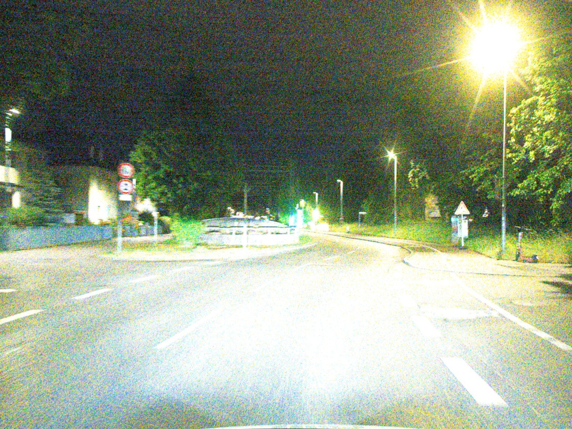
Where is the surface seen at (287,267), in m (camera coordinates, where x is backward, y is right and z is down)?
(-19.63, 0.07, 1.73)

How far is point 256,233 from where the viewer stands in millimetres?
33642

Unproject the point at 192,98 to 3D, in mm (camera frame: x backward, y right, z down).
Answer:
(-28159, -4538, -5386)

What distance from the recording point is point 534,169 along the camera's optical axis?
2689 centimetres

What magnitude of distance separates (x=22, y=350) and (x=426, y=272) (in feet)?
45.7

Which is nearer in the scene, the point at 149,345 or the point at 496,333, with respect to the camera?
the point at 149,345

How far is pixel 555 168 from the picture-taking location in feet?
80.0

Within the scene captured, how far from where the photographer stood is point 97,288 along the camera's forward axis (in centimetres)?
1325

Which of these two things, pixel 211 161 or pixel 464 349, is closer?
pixel 464 349

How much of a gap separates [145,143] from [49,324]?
63.1 feet

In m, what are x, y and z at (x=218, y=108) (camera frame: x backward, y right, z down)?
(-28.85, -3.36, -5.06)

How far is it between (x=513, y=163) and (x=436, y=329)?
68.5 ft

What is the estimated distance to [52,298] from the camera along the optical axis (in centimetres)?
1161

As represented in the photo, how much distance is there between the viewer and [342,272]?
1822 cm

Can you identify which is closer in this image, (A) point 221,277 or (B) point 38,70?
(B) point 38,70

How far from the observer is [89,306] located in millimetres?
10476

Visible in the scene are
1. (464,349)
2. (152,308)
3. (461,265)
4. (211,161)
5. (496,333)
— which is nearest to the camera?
(464,349)

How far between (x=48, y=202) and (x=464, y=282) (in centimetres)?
2732

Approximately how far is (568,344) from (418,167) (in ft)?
161

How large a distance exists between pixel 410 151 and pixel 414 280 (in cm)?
4054

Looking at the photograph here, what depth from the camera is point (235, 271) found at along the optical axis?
715 inches

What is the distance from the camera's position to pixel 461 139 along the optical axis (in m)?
41.4

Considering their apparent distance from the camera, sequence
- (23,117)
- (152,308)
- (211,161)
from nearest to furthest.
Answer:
(152,308), (23,117), (211,161)
